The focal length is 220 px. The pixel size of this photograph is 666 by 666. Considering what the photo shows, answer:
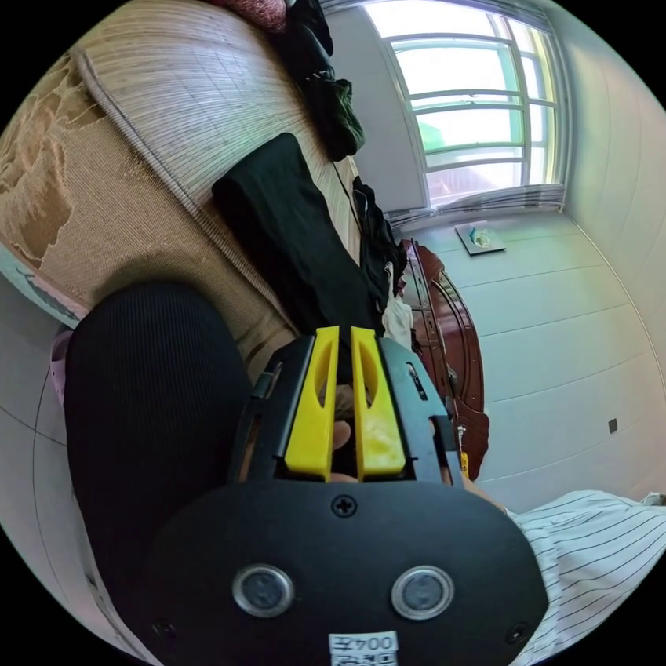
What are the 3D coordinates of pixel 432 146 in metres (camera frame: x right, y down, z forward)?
(1.110, -2.144, 1.826)

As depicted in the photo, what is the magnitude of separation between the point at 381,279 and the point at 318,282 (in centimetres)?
69.9

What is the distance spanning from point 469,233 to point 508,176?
38.56 inches

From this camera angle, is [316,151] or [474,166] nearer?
[316,151]

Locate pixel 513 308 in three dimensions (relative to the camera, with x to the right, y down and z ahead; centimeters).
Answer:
(171.3, -23.7, 166.8)

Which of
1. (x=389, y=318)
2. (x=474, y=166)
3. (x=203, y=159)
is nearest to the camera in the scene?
(x=203, y=159)

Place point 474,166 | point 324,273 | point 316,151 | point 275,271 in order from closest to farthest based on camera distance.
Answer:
point 275,271, point 324,273, point 316,151, point 474,166

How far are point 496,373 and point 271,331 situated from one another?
6.282 ft

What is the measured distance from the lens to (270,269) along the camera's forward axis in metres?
0.225

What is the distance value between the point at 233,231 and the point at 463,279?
8.028 ft

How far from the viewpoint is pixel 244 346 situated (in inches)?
9.47

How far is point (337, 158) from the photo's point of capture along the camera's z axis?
68.3 centimetres

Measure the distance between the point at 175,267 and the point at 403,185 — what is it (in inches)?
108.65

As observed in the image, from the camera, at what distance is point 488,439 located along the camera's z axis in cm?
128.9

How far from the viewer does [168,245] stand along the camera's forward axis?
14.0cm

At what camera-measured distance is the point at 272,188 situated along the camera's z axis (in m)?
0.212

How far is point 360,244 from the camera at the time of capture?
0.896 metres

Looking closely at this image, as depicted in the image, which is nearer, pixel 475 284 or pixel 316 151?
pixel 316 151

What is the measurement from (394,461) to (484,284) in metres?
2.482

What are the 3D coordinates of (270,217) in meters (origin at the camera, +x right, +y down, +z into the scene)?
(-0.064, -0.115, 0.199)

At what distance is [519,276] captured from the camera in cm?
177.3

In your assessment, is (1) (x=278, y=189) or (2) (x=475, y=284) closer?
(1) (x=278, y=189)

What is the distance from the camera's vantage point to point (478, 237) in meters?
2.215
